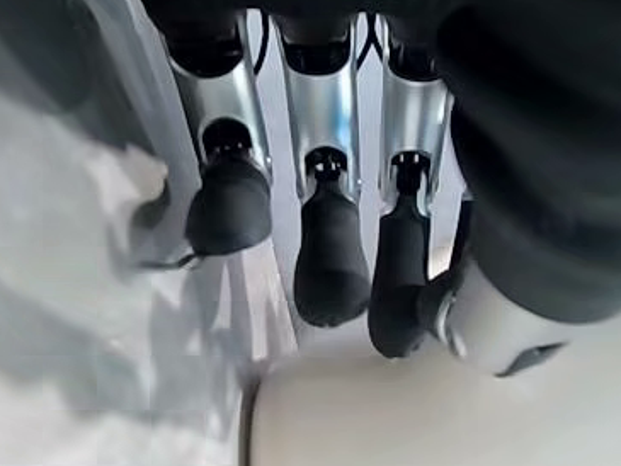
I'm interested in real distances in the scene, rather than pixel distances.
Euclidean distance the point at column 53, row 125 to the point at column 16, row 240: 2.6 cm
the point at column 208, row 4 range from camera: 8.1 cm
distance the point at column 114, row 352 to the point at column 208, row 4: 6.7 cm
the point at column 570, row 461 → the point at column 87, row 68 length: 16.9 cm
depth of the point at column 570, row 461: 15.5 cm
